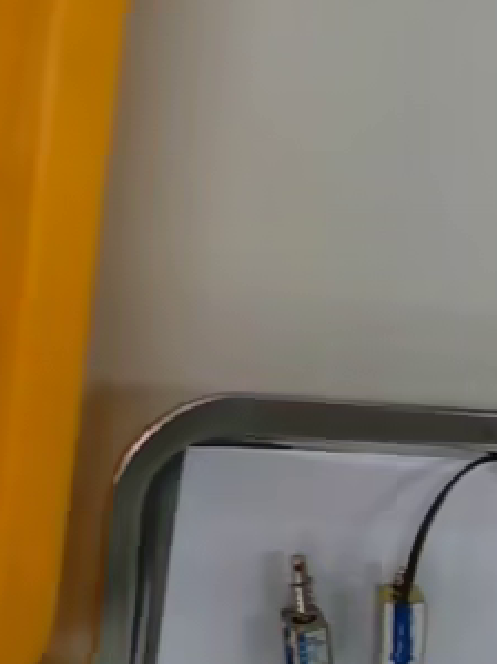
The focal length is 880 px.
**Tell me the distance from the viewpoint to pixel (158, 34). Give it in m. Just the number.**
0.267

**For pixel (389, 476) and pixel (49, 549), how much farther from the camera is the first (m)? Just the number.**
0.100

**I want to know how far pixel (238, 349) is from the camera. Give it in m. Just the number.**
0.288

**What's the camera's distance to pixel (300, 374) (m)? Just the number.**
0.295

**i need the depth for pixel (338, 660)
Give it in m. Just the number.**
0.313

